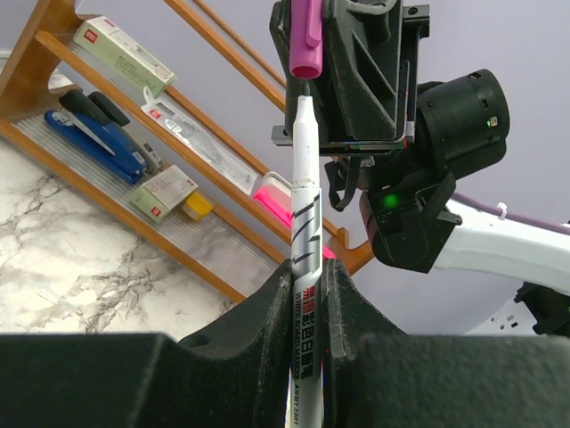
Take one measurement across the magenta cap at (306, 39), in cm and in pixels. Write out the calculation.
Real span ≈ 1.0 cm
Edge pixels: (290, 39), (321, 39)
Apparent span = 321 − 290 = 31 px
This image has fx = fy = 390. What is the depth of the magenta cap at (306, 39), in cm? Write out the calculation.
Depth = focal length × real span ÷ apparent span = 390 × 1.0 ÷ 31 = 12.6 cm
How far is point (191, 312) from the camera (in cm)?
53.3
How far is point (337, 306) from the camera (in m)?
0.095
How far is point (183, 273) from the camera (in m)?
0.572
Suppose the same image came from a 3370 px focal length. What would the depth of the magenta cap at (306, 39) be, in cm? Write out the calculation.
Depth = focal length × real span ÷ apparent span = 3370 × 1.0 ÷ 31 = 108.7 cm
